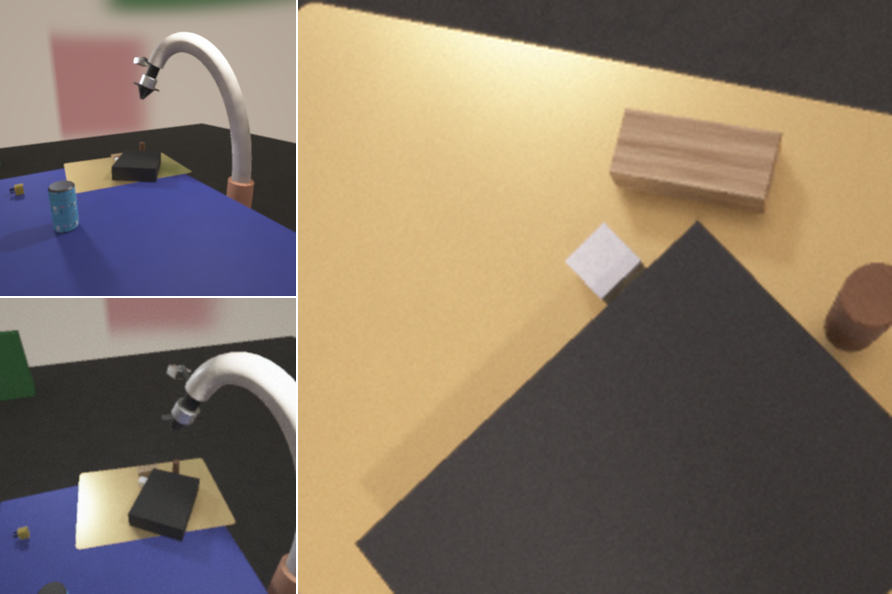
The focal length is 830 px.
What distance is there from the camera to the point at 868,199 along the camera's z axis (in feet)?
1.43

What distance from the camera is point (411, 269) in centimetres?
47.7

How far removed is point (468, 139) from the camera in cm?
48.4

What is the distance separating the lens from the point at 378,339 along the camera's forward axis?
47.4 centimetres

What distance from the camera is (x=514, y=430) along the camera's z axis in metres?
0.39
